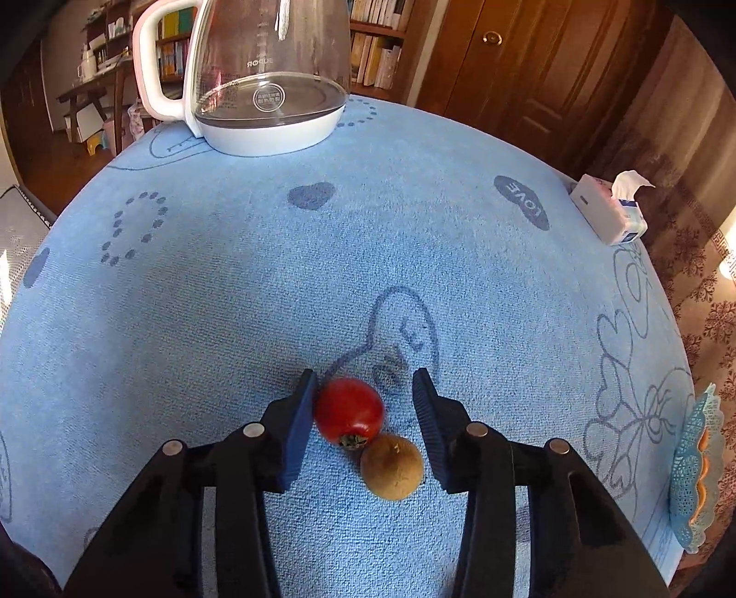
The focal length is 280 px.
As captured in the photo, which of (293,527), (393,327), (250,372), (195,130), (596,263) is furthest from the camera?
(596,263)

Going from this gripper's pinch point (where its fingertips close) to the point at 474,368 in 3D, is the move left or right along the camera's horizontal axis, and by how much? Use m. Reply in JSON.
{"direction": "right", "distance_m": 0.060}

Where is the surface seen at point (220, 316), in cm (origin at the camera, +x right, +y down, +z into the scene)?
(-7.3, 0.7, 13.0)

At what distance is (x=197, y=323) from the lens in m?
0.125

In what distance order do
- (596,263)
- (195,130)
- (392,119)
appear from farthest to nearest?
(392,119)
(596,263)
(195,130)

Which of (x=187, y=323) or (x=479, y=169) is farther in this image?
(x=479, y=169)

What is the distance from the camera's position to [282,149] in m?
0.202

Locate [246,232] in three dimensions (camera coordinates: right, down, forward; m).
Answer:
(-0.072, -0.043, 0.158)

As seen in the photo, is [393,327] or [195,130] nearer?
[393,327]

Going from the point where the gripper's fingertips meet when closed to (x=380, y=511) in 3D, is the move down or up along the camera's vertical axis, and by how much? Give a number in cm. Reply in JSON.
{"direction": "down", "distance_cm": 5.8}

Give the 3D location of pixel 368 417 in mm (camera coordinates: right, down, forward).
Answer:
(1, 45, 105)

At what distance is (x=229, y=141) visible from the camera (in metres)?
0.185

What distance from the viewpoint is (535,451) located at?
68mm

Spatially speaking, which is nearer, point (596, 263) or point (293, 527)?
point (293, 527)

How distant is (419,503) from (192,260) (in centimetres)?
17.5

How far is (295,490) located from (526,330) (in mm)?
162

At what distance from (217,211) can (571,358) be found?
26.4cm

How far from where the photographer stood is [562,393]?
14.6cm

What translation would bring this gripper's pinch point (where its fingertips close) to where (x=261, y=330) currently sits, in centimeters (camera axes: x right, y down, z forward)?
(-5.0, -2.1, 0.1)

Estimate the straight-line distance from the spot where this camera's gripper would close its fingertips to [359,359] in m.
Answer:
0.010

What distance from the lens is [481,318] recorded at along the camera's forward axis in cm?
16.2

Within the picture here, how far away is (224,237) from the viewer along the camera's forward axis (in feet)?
0.501

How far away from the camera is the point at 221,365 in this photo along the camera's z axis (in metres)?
0.119

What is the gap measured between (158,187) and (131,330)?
0.119 metres

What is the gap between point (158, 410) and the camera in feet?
0.328

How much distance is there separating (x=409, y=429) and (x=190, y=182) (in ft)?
0.720

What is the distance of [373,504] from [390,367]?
0.067 meters
